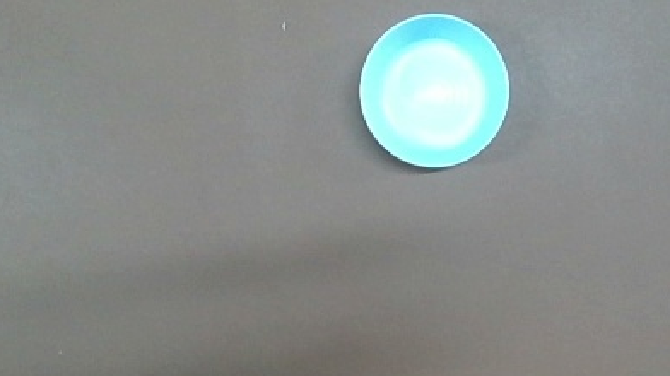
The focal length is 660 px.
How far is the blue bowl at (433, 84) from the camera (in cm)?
52.9
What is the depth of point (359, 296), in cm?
59.7
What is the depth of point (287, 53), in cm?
55.9
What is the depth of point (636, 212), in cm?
58.8
